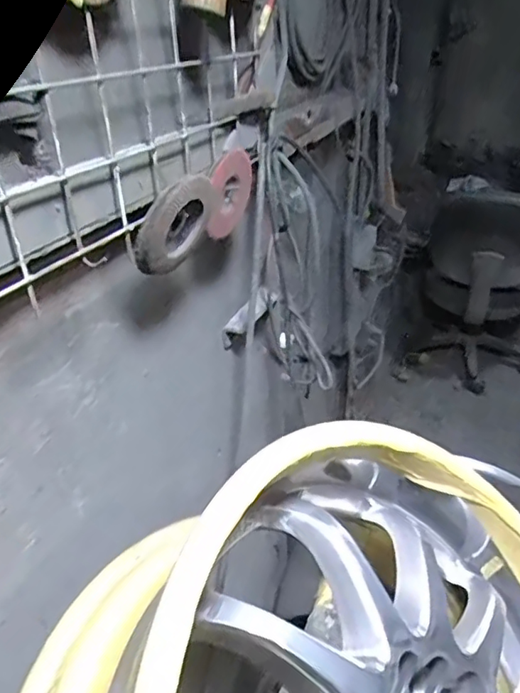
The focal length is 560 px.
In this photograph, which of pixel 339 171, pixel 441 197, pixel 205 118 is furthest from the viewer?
pixel 441 197

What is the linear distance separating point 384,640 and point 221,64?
0.548 m

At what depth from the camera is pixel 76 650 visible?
43.0cm

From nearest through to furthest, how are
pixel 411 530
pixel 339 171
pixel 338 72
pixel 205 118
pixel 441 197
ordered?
1. pixel 411 530
2. pixel 205 118
3. pixel 338 72
4. pixel 339 171
5. pixel 441 197

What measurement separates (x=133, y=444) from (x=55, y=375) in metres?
0.168

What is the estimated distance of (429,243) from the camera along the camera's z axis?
176.0 centimetres

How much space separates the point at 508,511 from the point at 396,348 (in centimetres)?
145.7

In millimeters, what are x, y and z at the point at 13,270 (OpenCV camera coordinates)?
(-156, -48, 367)

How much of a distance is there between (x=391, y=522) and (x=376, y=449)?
0.074 meters

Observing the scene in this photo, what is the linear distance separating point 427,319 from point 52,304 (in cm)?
169.1

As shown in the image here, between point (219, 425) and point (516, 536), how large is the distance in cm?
40.6

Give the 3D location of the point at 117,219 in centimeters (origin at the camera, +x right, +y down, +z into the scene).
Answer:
(-11.2, -10.1, 45.1)

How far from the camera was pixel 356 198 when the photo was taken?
1206 millimetres

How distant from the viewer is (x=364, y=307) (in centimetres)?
144.1

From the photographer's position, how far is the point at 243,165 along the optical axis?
1.895 feet

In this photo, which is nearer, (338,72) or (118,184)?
(118,184)

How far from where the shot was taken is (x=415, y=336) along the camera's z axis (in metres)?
1.975

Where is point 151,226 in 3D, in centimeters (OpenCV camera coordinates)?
(-8.6, -9.7, 45.8)

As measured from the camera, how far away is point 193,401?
2.381 ft

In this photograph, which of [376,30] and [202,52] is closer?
[202,52]

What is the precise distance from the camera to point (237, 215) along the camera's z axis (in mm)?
612

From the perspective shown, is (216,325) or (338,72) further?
(338,72)

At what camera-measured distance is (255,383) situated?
2.774ft
